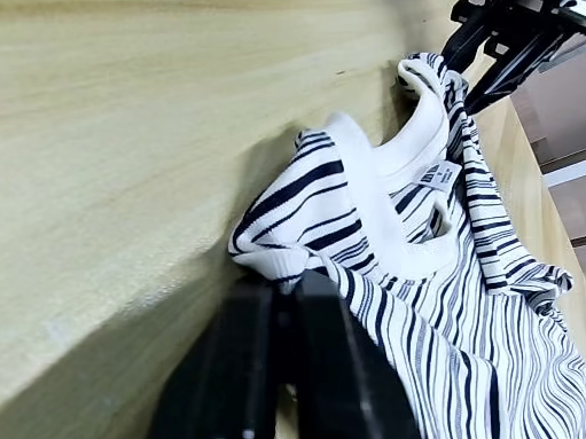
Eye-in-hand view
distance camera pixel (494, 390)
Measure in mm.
About 152 mm.
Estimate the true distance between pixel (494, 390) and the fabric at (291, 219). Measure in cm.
About 13.4 cm.
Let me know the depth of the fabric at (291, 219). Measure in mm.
About 95 mm.
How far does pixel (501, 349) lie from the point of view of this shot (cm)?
About 19.6 cm.
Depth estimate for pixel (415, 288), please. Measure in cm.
About 14.6 cm.
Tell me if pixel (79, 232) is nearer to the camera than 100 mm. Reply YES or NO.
YES.
